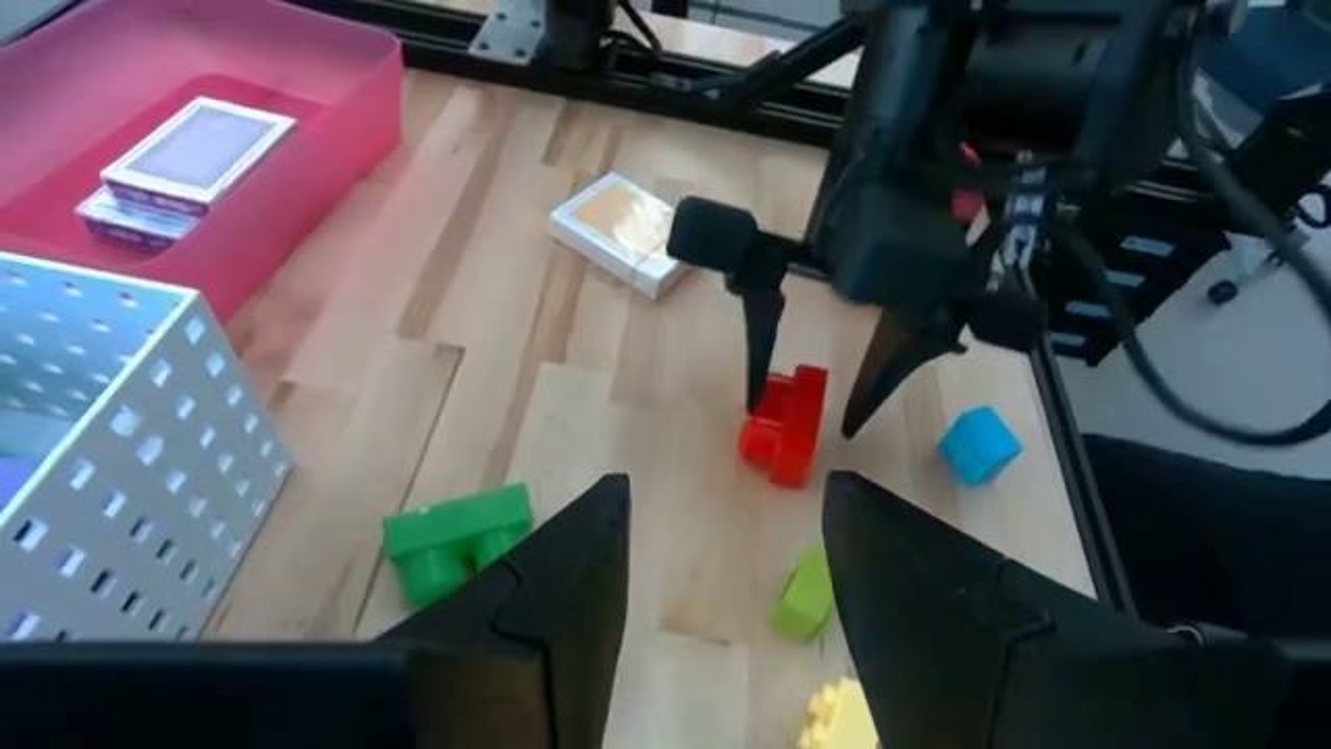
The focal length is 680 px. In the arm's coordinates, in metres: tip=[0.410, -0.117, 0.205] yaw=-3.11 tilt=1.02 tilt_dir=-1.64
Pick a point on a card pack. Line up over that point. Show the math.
Card pack: pixel (620, 229)
Spot straight below the gripper: (612, 747)
Offset right in the image: about -0.012 m
Offset up in the image: about 0.303 m
Image right, in the arm's axes = (cos(yaw), sin(yaw)) = (cos(-3.11), sin(-3.11)) = (-1.000, -0.032)
Image up, in the arm's axes = (-sin(yaw), cos(yaw)) = (0.032, -1.000)
Move = offset right * image right + offset up * image up = -0.012 * (-1.000, -0.032) + 0.303 * (0.032, -1.000) = (0.022, -0.303) m
New position = tip + move = (0.410, -0.117) + (0.022, -0.303) = (0.432, -0.420) m
Length of the move = sqrt(0.022^2 + (-0.303)^2) = 0.304 m
Lined up already (within 0.02 m)? 0.304 >= 0.02, so no
